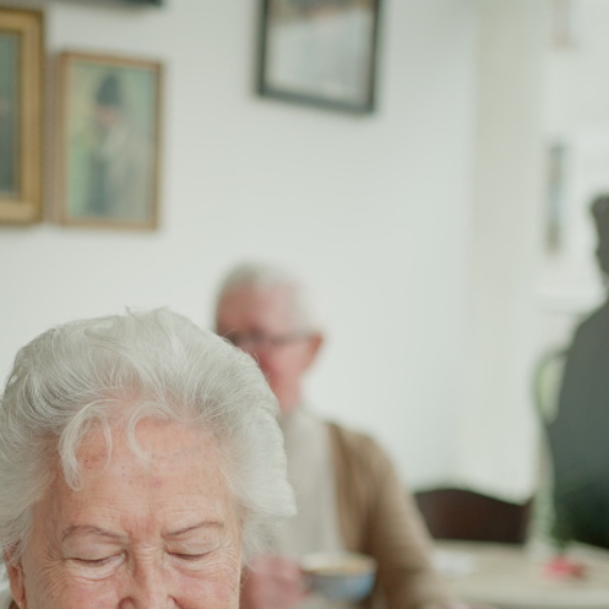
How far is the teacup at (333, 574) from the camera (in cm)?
225.8
